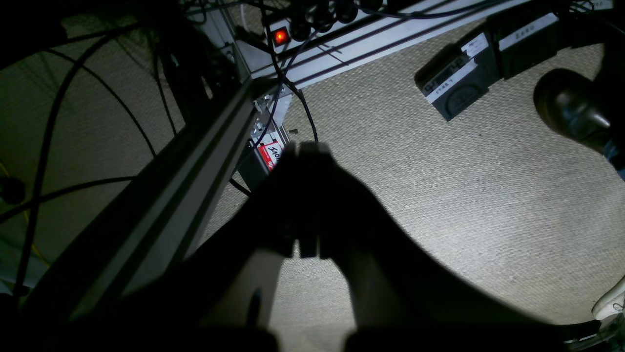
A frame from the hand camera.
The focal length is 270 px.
From the viewpoint, the carpet floor at (x=439, y=170) is farther than the red light at (x=281, y=36) by approximately 20 cm.
The image puts the surface at (x=338, y=118) at a depth of 59 cm.
As the crow flies, the black box at (x=451, y=83) to the carpet floor at (x=439, y=170) is 23 cm.
The distance between the lens and the black box at (x=451, y=83) is 52 cm.
The real-world distance between the surface at (x=143, y=36) and the red light at (x=281, y=36) is approximately 28 cm.
Looking at the surface at (x=433, y=155) and the surface at (x=295, y=323), what sits nearer the lens is the surface at (x=433, y=155).
